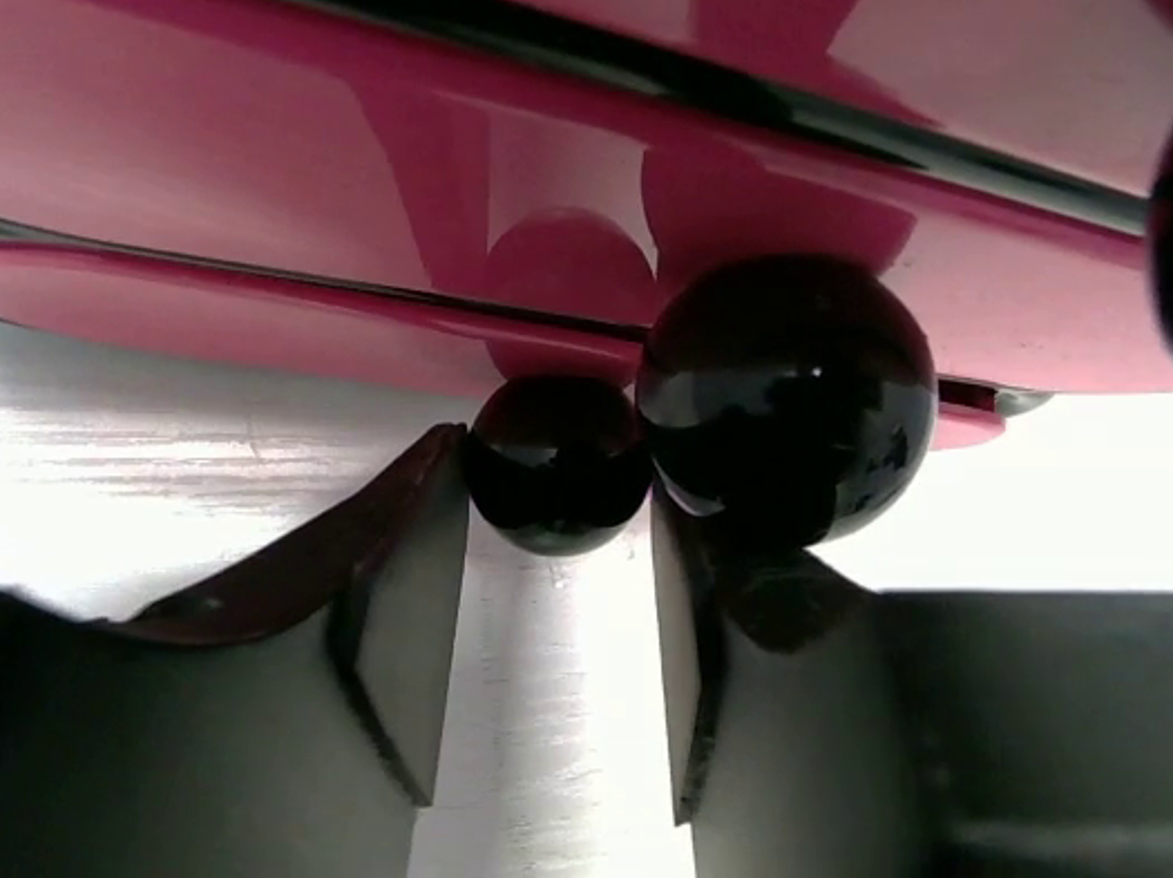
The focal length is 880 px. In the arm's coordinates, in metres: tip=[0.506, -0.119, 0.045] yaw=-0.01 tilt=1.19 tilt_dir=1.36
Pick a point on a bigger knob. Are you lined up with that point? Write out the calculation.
Bigger knob: at (787, 396)
Spot straight below the gripper: (559, 448)
Offset right in the image ≈ -0.007 m, ignoring height (the point only appears right of the landing spot because of the viewpoint)
Offset up in the image ≈ -0.005 m, ignoring height (the point only appears above the landing spot because of the viewpoint)
Image right, in the arm's axes = (cos(yaw), sin(yaw)) = (cos(-0.01), sin(-0.01)) = (1.000, -0.010)
Image up, in the arm's axes = (-sin(yaw), cos(yaw)) = (0.010, 1.000)
Move = offset right · image right + offset up · image up = -0.007 · (1.000, -0.010) + (-0.005) · (0.010, 1.000) = (-0.007, -0.005) m
Goal = tip + move = (0.506, -0.119) + (-0.007, -0.005) = (0.499, -0.124) m
Length of the move = √((-0.007)² + (-0.005)²) = 0.009 m
Lined up (within 0.02 m)? 0.009 < 0.02, so yes
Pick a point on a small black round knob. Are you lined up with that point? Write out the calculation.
Small black round knob: at (555, 461)
Spot straight below the gripper: (559, 448)
Offset right in the image ≈ -0.009 m
Offset up in the image ≈ -0.005 m
Image right, in the arm's axes = (cos(yaw), sin(yaw)) = (cos(-0.01), sin(-0.01)) = (1.000, -0.010)
Image up, in the arm's axes = (-sin(yaw), cos(yaw)) = (0.010, 1.000)
Move = offset right · image right + offset up · image up = -0.009 · (1.000, -0.010) + (-0.005) · (0.010, 1.000) = (-0.009, -0.005) m
Goal = tip + move = (0.506, -0.119) + (-0.009, -0.005) = (0.497, -0.124) m
Length of the move = √((-0.009)² + (-0.005)²) = 0.010 m
Lined up (within 0.02 m)? 0.010 < 0.02, so yes
